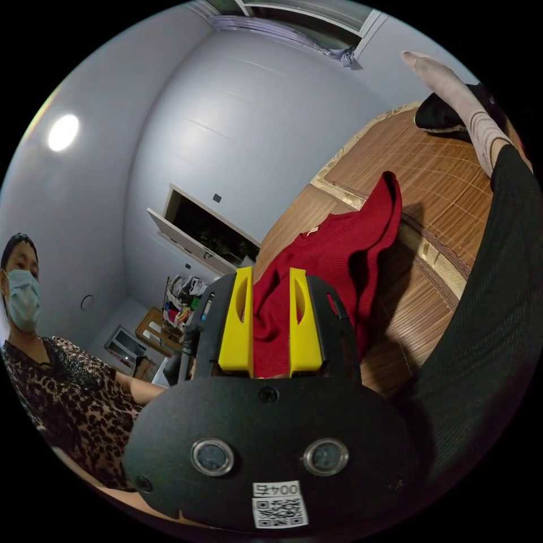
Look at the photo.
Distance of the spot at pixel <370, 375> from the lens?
6.9 inches.
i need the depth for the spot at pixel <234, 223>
88.6 inches.
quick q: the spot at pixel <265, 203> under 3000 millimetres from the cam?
Yes.
